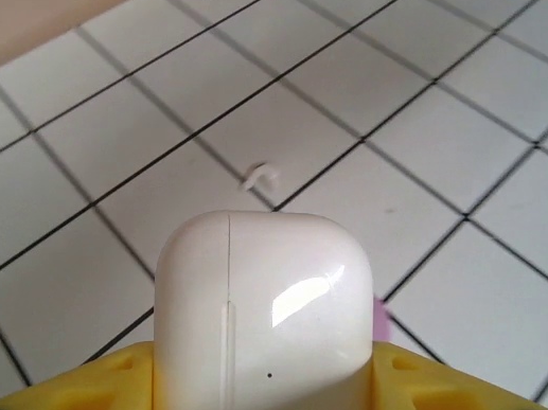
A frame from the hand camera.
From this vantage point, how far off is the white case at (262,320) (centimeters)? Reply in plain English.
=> That's 7.5cm.
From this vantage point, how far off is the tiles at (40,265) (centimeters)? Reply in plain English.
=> That's 29.0cm.
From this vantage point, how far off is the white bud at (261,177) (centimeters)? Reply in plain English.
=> That's 33.2cm.
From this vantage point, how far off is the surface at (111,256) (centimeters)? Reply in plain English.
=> That's 29.5cm.
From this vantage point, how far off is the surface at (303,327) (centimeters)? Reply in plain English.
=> That's 7.6cm.
